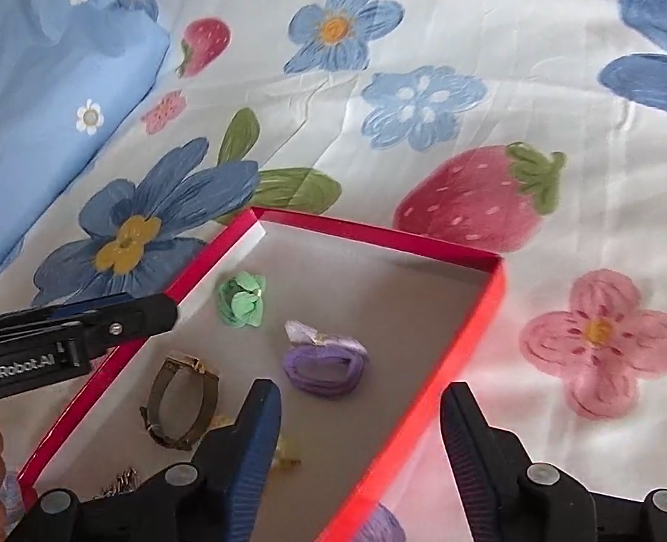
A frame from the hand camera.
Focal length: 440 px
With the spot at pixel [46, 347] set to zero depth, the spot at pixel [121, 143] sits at 0.419 m.
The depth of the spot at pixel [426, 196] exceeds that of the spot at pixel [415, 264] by 0.048 m.
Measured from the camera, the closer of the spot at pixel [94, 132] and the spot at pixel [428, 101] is the spot at pixel [428, 101].
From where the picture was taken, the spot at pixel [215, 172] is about 0.424 m away.
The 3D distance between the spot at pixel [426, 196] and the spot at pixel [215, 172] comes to 0.223 m.
